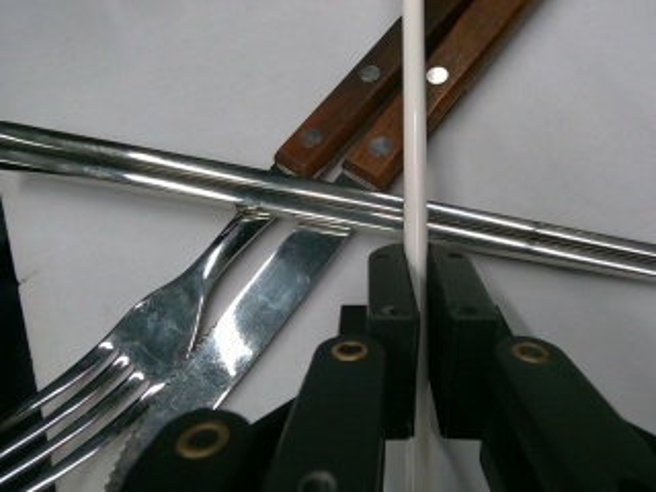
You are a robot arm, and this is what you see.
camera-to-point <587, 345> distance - 9.8 cm
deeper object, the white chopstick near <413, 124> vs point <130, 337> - point <130, 337>
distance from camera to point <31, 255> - 14.1 cm
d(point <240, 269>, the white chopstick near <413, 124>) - 5.9 cm
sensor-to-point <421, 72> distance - 10.8 cm
